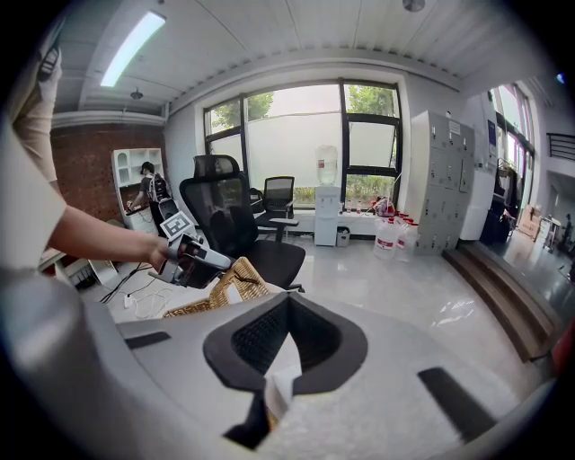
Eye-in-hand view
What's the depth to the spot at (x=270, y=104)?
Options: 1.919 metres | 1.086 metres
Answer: 1.919 metres
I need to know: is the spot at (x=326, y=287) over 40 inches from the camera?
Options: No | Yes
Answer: Yes
